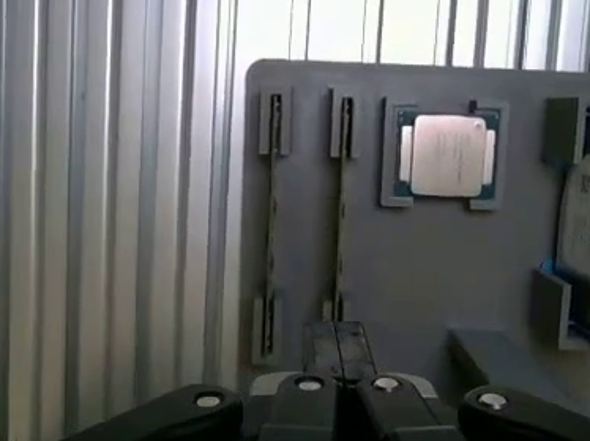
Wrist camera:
Q1. What depth would a depth sensor at the camera report for the flat grey plastic fixture tray at <445, 282>?
A1. The depth is 35 centimetres.

Q2. what is distance of the point at <357, 230> to the camera
A2. I'd say 34 centimetres.

Q3. Work out how far the square silver processor chip at <445, 153> is from the camera's viewpoint.
A3. Maybe 32 centimetres.

Q4. The ram at <341, 210> is how far from the camera?
A4. I'd say 33 centimetres.

